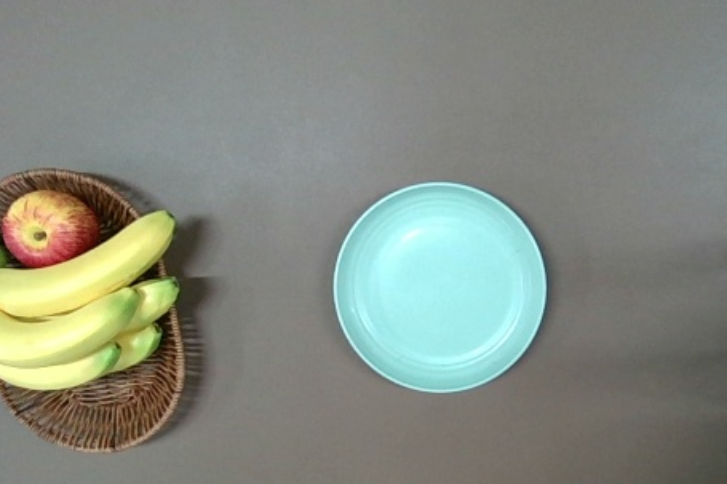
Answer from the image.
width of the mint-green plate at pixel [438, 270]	19.8 centimetres
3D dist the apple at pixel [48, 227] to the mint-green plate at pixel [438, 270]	34.8 centimetres
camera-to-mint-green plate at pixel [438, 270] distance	59.6 centimetres
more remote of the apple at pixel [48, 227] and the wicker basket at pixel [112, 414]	The wicker basket
